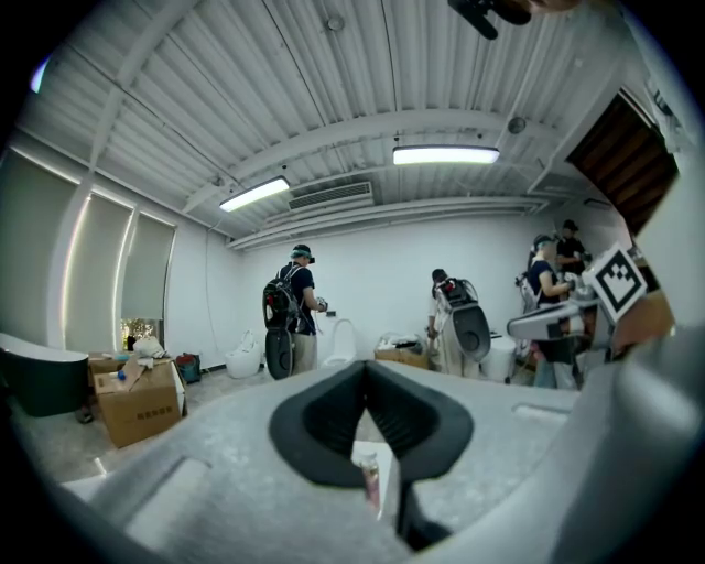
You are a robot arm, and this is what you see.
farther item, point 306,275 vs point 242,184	Point 242,184.
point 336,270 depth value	2.88 metres.
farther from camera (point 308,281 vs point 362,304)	Point 362,304.
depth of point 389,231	2.80 metres.
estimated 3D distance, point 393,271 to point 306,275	1.57 metres.
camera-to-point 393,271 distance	2.68 metres.
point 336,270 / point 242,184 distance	2.01 metres.
